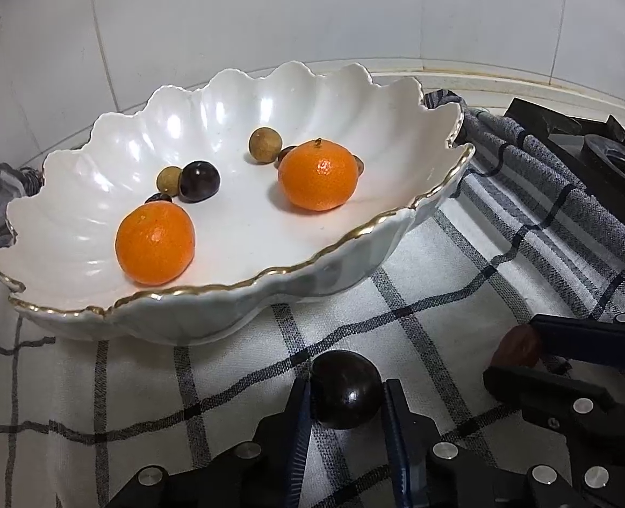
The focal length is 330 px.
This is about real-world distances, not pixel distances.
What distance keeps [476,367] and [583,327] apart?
52mm

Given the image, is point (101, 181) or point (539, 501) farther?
point (101, 181)

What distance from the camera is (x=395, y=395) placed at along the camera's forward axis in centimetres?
9.9

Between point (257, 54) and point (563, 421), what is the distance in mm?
365

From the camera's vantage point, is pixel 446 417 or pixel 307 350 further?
pixel 307 350

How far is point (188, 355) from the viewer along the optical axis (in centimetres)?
14.0

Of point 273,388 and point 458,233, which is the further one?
point 458,233

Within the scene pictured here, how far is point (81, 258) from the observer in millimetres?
165

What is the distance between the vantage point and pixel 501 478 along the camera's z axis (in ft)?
0.184

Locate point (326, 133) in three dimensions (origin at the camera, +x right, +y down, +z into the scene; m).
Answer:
(0.010, -0.100, 0.262)

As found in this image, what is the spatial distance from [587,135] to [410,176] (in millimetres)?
202

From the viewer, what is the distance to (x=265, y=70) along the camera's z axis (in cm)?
30.6

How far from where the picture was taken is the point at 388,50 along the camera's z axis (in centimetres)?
32.0

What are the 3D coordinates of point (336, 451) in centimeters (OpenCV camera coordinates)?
(0.8, 7.2, 10.6)

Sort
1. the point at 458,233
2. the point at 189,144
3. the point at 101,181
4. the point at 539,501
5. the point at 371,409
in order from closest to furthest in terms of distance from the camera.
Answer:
the point at 539,501 < the point at 371,409 < the point at 458,233 < the point at 101,181 < the point at 189,144

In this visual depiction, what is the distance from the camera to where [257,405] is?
0.399 ft

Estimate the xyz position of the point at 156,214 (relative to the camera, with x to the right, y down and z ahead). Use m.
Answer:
(-0.079, -0.022, 0.153)

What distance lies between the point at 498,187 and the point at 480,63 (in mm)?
266

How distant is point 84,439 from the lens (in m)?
0.110

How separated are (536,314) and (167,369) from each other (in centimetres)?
17.3

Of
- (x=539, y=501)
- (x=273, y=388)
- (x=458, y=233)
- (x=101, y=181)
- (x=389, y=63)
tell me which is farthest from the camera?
(x=389, y=63)

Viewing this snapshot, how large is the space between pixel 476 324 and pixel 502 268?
0.046m

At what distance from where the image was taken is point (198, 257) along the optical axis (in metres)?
0.178
